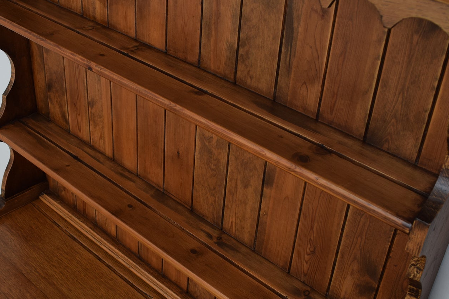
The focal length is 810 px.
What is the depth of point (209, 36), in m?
1.966
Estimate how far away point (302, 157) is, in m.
1.681
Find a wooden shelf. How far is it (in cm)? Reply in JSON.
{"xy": [202, 255], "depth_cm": 210.4}
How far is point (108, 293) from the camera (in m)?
2.443
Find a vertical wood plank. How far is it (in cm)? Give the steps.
Location: (408, 86)
Edges: (391, 152), (423, 20)
Apparent size = √((423 - 391)² + (152 - 20)²) = 136 px
Real size ≈ 28.1 cm
Depth = focal length · real size / apparent size = 810 · 28.1 / 136 = 167.4 cm
